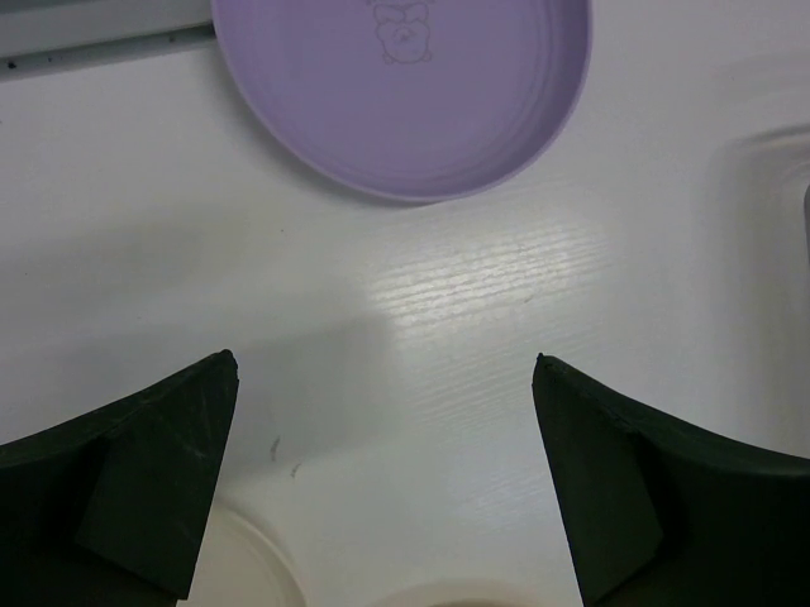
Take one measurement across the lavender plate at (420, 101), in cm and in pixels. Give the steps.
Actual span ≈ 18.0 cm
Opposite edges: (248, 101), (575, 101)
Span in pixels = 575 - 248 = 327 px
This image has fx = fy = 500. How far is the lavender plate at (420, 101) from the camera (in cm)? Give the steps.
Depth = focal length * actual span / span in pixels = 500 * 18.0 / 327 = 27.5 cm
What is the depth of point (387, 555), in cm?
28.3
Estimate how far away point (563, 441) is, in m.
0.12
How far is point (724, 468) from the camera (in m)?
0.06
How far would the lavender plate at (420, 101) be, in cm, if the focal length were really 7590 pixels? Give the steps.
Depth = focal length * actual span / span in pixels = 7590 * 18.0 / 327 = 417.8 cm
